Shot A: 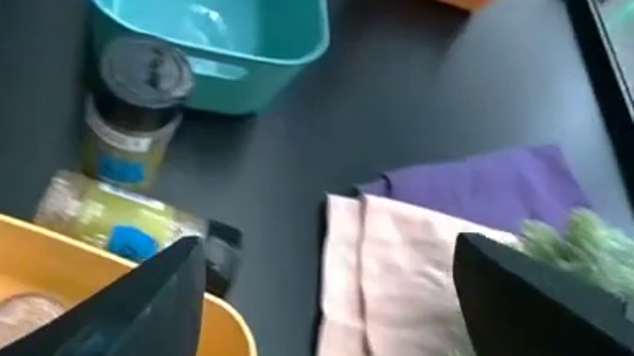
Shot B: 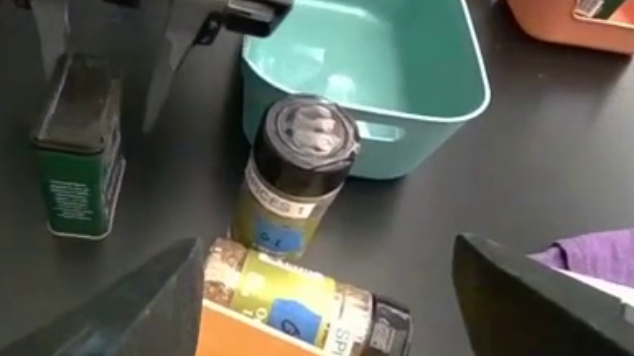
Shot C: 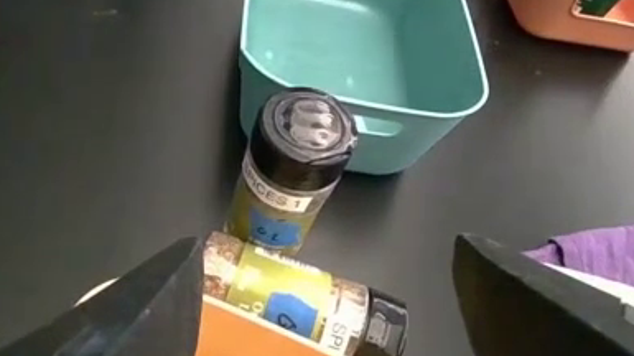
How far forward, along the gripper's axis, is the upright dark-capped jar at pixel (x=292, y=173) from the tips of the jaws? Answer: approximately 11.7 cm
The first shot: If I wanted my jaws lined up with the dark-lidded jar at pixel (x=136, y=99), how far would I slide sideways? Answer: 7.2 cm left
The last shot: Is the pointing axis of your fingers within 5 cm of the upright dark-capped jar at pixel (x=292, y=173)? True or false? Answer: true
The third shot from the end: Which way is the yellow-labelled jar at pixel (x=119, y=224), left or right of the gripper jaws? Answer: left
